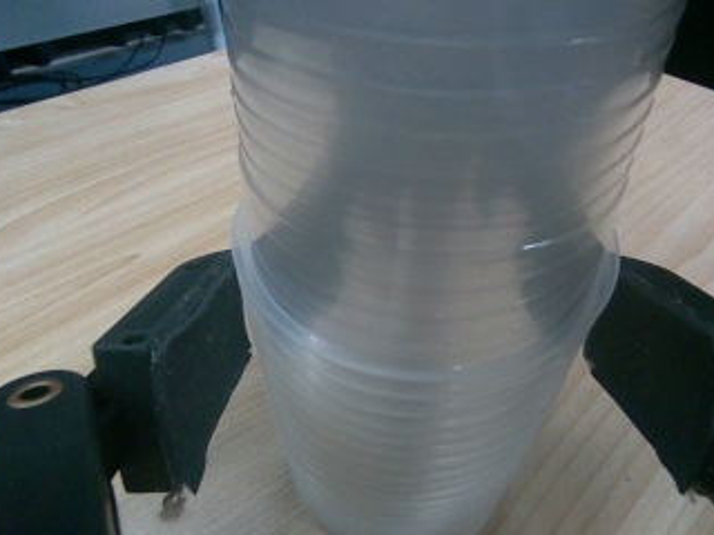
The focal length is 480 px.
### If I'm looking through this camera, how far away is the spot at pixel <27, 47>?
1702 mm

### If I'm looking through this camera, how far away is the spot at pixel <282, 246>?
77 mm

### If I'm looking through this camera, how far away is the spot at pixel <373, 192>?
63 mm

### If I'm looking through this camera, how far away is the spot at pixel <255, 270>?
88 mm

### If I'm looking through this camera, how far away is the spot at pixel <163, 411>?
69 mm

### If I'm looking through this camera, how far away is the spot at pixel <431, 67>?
53 mm

